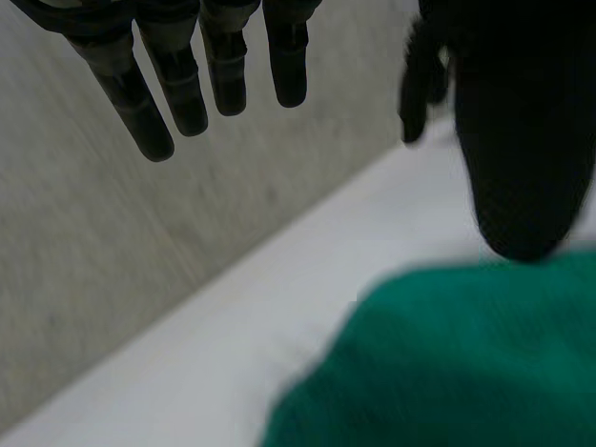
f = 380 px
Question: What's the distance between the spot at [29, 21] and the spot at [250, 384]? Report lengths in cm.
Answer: Approx. 62.0 cm

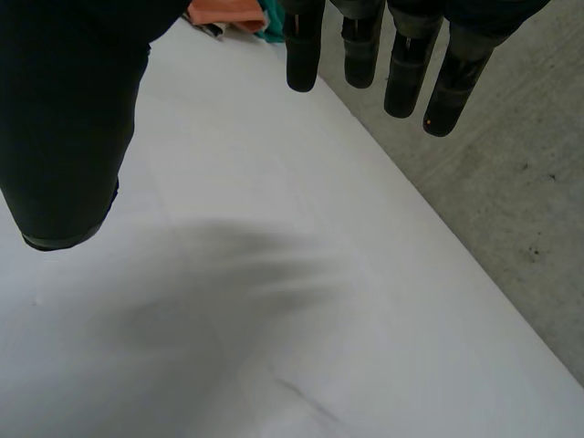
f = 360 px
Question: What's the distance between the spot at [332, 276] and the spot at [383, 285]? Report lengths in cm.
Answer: Approx. 6.9 cm

